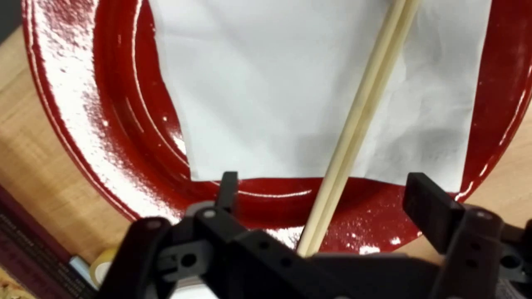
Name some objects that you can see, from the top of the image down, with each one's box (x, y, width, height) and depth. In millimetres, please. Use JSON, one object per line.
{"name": "red plate", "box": [22, 0, 510, 253], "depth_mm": 173}
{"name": "white paper sheet", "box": [150, 0, 341, 191], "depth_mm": 177}
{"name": "wooden chopstick", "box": [297, 0, 123, 257], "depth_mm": 144}
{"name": "dark red book", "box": [0, 186, 96, 113], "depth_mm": 231}

